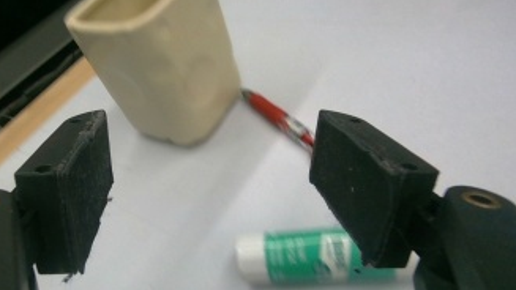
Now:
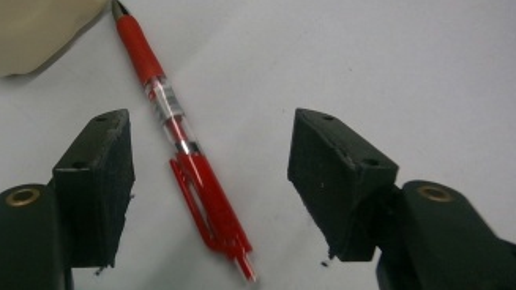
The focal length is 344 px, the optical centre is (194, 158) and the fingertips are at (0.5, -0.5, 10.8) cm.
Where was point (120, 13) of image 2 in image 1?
[249, 95]
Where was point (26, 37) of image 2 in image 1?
[205, 111]
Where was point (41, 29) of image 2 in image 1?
[212, 106]
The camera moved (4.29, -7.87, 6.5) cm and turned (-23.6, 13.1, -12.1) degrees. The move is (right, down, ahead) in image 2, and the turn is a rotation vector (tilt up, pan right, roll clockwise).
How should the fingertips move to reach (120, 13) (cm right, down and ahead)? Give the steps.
Same point in image 1: (249, 95)
Lens distortion: small
Corrected for the turn = (249, 95) rotated by (23.6, -13.1, 12.1) degrees = (203, -63)
Parallax in x = 203 - 120 = 83 px
Pixels from centre = 203 - 194 = 9 px
Depth = (focal length × move right - pixels from centre × move ahead) / parallax = (344 × 4.29 - 9 × 6.5) / 83 = (1475.76 - 58.5) / 83 = 1417.26 / 83 = 17.1 cm
Right of the camera = (x - centre x) × depth / focal length = (120 - 194) × 17.1 / 344 = -3.7 cm
Down from the camera = (y - centre y) × depth / focal length = (13 - 158) × 17.1 / 344 = -7.2 cm
Offset = (right, down, depth) - fingertips = (-3.7, -7.2, 17.1) - (0.5, -0.5, 10.8) = (-4.2, -6.7, 6.3) cm
Is that point where the fingertips would close? no
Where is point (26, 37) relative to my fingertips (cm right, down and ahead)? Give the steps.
Same point in image 1: (205, 111)
Lens distortion: small
Corrected for the turn = (205, 111) rotated by (23.6, -13.1, 12.1) degrees = (149, -59)
Parallax in x = 149 - 26 = 123 px
Pixels from centre = 149 - 194 = -45 px
Depth = (focal length × move right - pixels from centre × move ahead) / parallax = (344 × 4.29 - (-45) × 6.5) / 123 = (1475.76 - (-292.5)) / 123 = 1768.26 / 123 = 14.4 cm
Right of the camera = (x - centre x) × depth / focal length = (26 - 194) × 14.4 / 344 = -7.0 cm
Down from the camera = (y - centre y) × depth / focal length = (37 - 158) × 14.4 / 344 = -5.1 cm
Offset = (right, down, depth) - fingertips = (-7.0, -5.1, 14.4) - (0.5, -0.5, 10.8) = (-7.5, -4.6, 3.6) cm
Is that point where the fingertips would close? no
